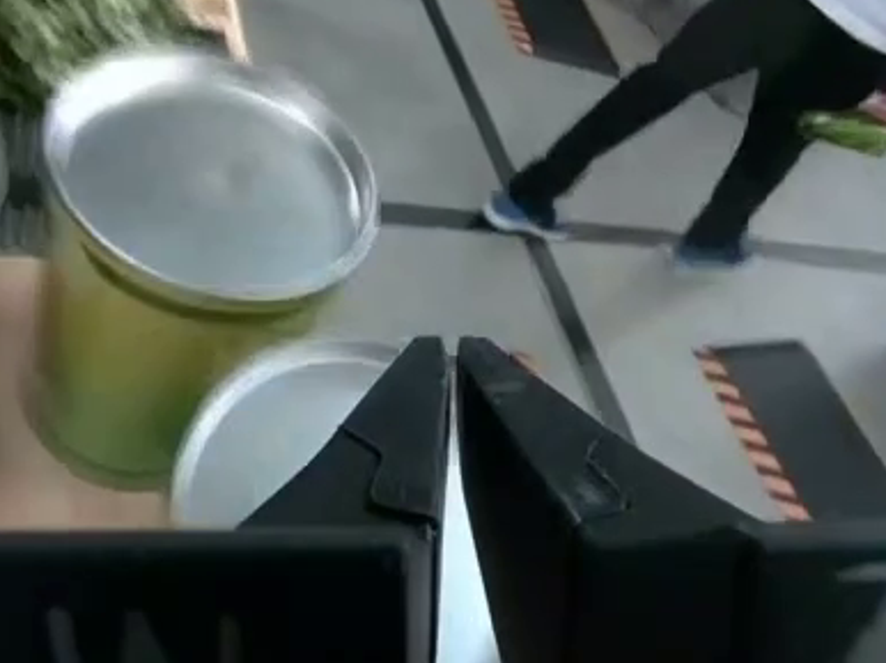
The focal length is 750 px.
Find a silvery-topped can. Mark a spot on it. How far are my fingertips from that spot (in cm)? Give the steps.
Where the fingertips would meet: pixel (468, 378), depth ≈ 10.9 cm
Silvery-topped can: pixel (212, 212), depth ≈ 14.7 cm
Forward = object depth - fingertip depth = 14.7 - 10.9 = 3.8 cm
Right of the fingertips ≈ -4.7 cm
Down from the fingertips ≈ -2.6 cm
Distance = sqrt(forward^2 + right^2 + down^2) = sqrt(3.8^2 + (-4.7)^2 + (-2.6)^2) = 6.6 cm
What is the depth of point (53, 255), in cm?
14.8
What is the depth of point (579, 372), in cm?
169.9
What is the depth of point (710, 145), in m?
2.642
